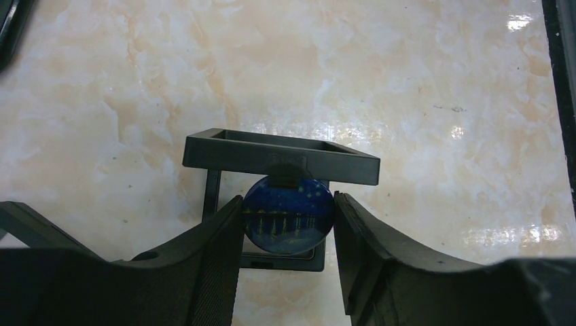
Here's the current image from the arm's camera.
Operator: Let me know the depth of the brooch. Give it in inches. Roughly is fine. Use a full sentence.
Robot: Seen from the camera, the brooch lies at a depth of 5 inches.
